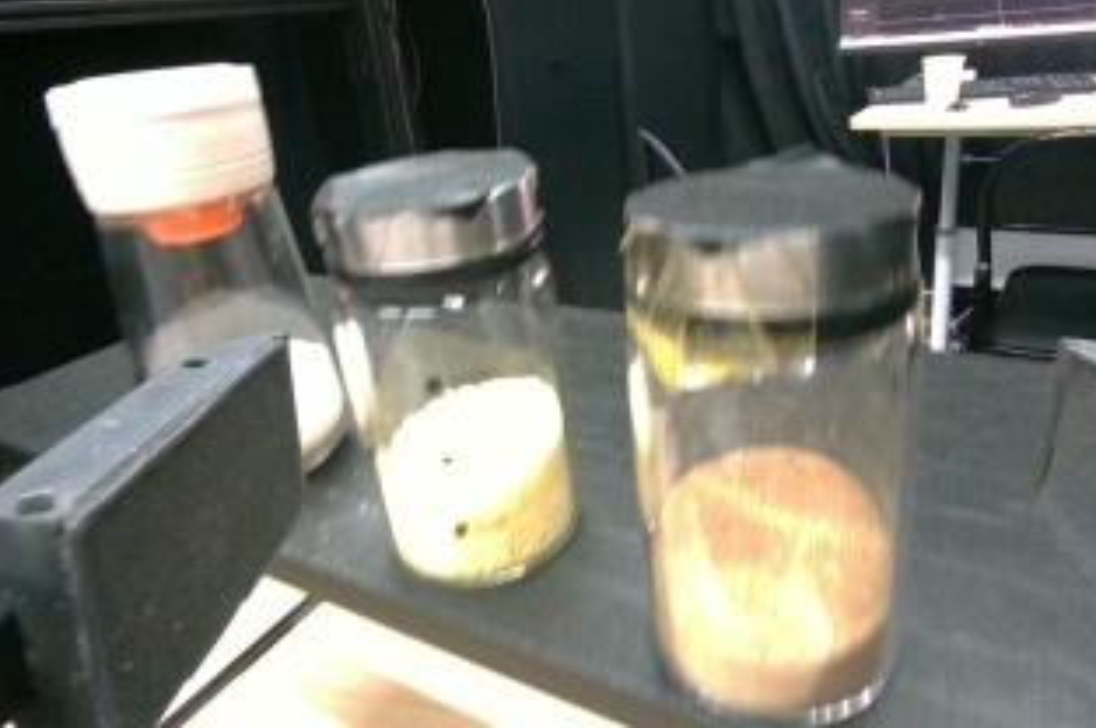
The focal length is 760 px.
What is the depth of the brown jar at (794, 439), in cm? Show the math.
Physical size ≈ 5.0 cm
Endpoints: (635, 439), (905, 439)
Size in pixels = 905 - 635 = 270 px
Depth = focal length × physical size / size in pixels = 760 × 5.0 / 270 = 14.1 cm
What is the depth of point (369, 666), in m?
0.46
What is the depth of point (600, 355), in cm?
33.6
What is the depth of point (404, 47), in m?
1.60
